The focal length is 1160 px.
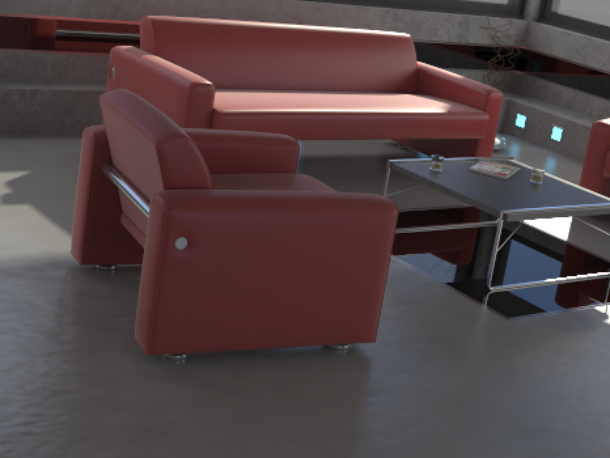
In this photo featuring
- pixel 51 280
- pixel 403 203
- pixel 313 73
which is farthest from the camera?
pixel 313 73

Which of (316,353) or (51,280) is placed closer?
(316,353)

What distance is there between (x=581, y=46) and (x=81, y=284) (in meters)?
6.05

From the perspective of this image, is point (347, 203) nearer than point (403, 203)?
Yes

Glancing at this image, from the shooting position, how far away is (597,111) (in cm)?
984

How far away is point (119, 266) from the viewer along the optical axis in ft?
18.3

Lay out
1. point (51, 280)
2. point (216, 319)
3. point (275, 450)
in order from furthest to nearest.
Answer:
point (51, 280) > point (216, 319) > point (275, 450)

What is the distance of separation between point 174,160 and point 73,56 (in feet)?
12.3

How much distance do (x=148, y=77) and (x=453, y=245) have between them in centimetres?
209

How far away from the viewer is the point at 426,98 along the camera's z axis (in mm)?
8293

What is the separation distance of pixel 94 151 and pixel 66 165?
1.91 metres

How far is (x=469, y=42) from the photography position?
397 inches

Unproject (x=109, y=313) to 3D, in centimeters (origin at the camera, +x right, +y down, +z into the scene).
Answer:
(-82, 35, 501)

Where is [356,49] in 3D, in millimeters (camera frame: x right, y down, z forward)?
(373, -1298, 8313)

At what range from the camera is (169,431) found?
4.10 m

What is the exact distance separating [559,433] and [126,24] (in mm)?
4799

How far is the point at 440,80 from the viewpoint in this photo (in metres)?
8.49

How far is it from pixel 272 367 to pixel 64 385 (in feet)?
2.77

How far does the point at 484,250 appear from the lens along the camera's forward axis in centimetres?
669

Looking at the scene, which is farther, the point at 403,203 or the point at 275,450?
the point at 403,203

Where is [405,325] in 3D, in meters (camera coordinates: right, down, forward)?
(0.46, 0.44, 5.37)

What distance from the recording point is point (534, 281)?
623cm

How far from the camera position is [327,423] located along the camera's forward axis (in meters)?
4.32
